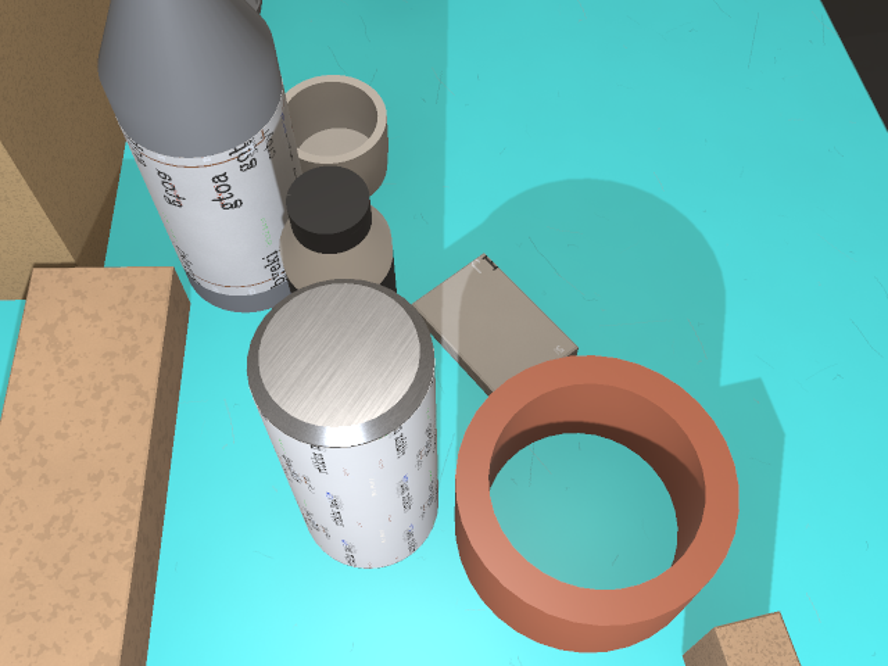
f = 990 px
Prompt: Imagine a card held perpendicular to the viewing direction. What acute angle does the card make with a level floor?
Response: 28°

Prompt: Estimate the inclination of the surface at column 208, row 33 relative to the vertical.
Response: 25°

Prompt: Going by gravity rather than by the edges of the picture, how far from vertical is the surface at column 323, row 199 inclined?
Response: 90°

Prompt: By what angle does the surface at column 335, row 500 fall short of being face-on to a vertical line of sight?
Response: 90°

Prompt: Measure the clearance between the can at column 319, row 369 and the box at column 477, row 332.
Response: 40mm

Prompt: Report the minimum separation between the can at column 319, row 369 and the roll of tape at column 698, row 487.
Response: 7mm

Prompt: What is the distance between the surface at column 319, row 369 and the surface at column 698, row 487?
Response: 157mm

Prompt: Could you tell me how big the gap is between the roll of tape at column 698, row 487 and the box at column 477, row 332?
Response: 5mm

